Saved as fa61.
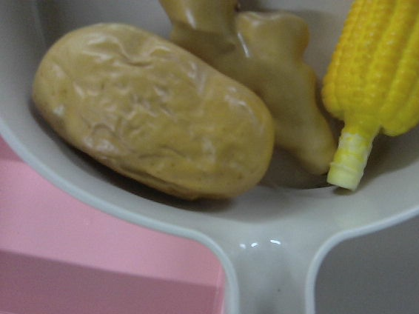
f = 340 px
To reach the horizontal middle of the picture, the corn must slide left.
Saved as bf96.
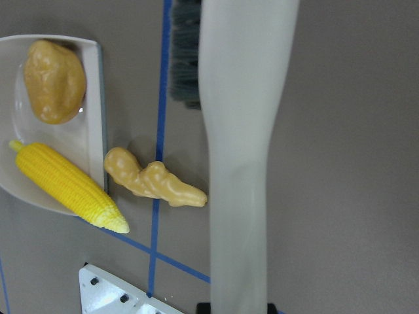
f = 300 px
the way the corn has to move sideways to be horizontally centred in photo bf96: right.
